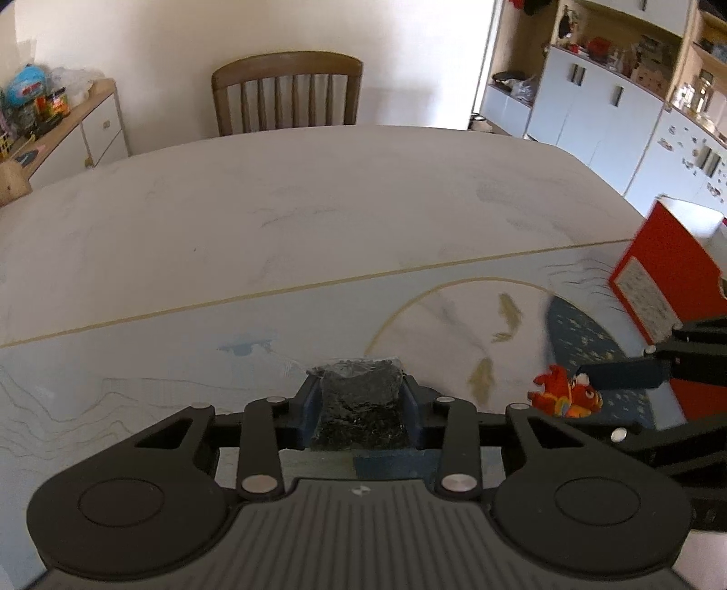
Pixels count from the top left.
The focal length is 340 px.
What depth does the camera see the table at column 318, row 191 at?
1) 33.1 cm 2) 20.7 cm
1
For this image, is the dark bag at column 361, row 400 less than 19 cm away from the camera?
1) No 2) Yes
2
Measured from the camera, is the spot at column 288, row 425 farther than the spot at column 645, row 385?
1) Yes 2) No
2
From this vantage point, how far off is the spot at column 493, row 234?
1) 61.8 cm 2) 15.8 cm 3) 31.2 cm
3
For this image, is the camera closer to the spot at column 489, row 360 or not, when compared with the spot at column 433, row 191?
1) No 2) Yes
2
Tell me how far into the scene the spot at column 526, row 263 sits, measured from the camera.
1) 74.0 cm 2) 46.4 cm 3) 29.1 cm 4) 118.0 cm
3
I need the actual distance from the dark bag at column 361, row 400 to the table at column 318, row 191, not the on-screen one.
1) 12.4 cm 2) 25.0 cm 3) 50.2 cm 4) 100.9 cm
2
